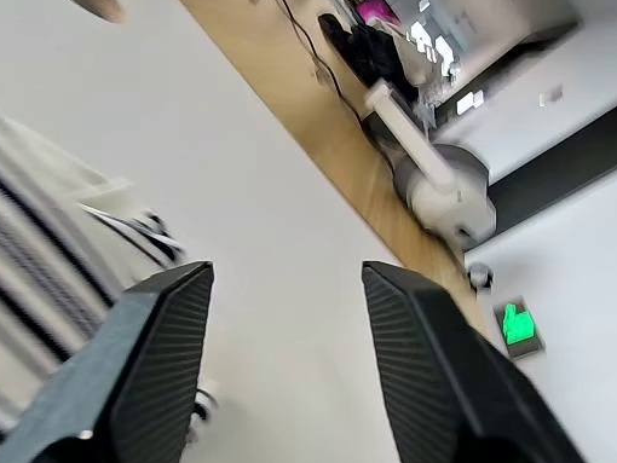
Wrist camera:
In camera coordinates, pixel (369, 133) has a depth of 25.0 inches.
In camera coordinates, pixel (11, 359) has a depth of 3.7 inches.
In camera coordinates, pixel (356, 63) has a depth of 40.7 inches.
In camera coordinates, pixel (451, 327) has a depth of 2.6 inches.
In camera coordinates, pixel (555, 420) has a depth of 2.1 inches.
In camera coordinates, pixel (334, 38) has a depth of 41.3 inches.
